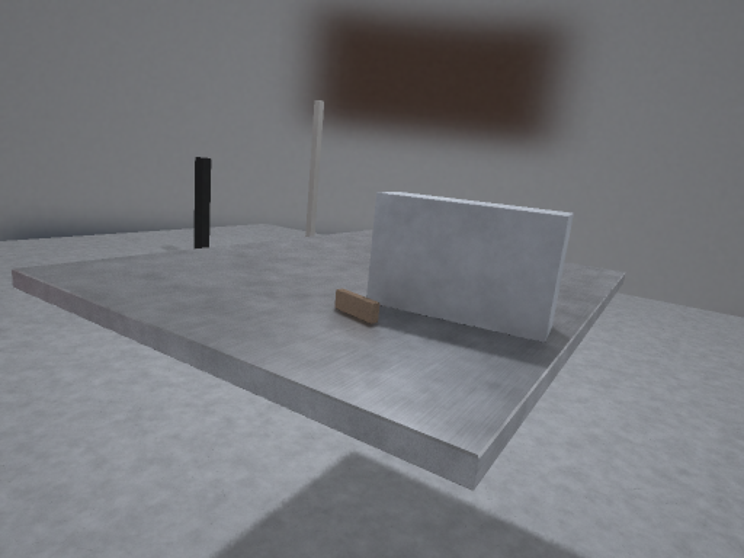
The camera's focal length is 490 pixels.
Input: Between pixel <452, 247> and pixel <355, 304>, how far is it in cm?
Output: 15.1 cm.
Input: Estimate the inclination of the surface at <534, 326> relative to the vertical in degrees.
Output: 0°.
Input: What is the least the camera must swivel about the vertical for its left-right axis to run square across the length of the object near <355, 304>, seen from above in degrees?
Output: 44°.
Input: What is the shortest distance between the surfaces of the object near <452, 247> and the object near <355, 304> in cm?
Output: 5.0 cm.
